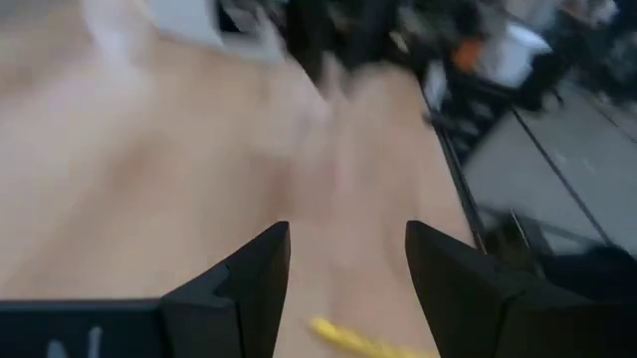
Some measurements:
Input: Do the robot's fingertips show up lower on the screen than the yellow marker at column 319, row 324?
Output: No.
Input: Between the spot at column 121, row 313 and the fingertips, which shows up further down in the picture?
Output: The spot at column 121, row 313 is further down in the picture.
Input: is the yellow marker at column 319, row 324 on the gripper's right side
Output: No
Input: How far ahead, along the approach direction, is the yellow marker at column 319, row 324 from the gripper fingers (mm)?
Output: Along where the gripper points, the separation between its tips and the yellow marker at column 319, row 324 is 79 mm.
